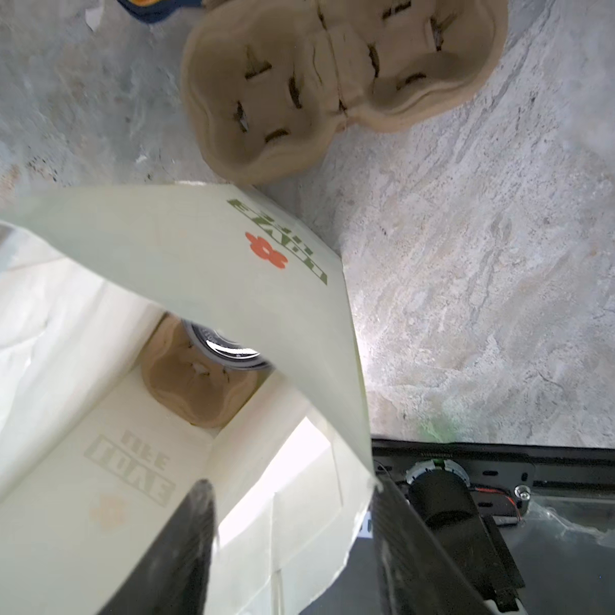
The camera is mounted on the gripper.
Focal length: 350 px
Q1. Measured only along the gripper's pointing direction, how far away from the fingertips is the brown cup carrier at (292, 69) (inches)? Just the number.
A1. 10.3

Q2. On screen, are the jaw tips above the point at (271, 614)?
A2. yes

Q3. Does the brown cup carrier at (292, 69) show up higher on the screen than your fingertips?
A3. yes

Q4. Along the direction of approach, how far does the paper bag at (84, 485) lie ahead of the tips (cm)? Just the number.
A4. 9.6

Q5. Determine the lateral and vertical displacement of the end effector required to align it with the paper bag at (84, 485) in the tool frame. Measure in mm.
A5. 140 left, then 121 down

